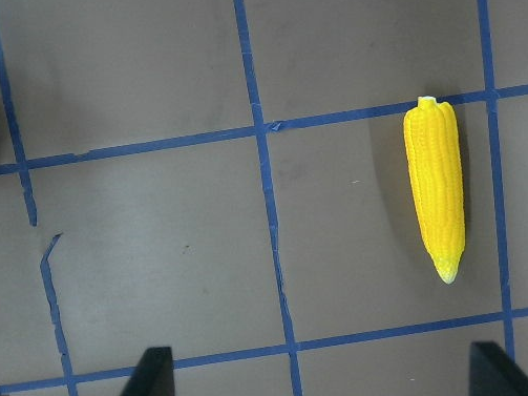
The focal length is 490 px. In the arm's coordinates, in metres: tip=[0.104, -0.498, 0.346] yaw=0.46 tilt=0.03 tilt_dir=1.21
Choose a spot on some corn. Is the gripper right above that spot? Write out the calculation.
Corn: pixel (430, 126)
Spot straight below the gripper: (289, 208)
Gap right in the image: about 0.132 m
Gap up in the image: about 0.081 m
Image right, in the arm's axes = (cos(yaw), sin(yaw)) = (cos(0.46), sin(0.46)) = (0.896, 0.444)
Image up, in the arm's axes = (-sin(yaw), cos(yaw)) = (-0.444, 0.896)
Move = gap right * image right + gap up * image up = 0.132 * (0.896, 0.444) + 0.081 * (-0.444, 0.896) = (0.082, 0.131) m
Target = tip + move = (0.104, -0.498) + (0.082, 0.131) = (0.186, -0.367) m
Length of the move = sqrt(0.082^2 + 0.131^2) = 0.155 m
Lined up (within 0.02 m)? 0.155 >= 0.02, so no
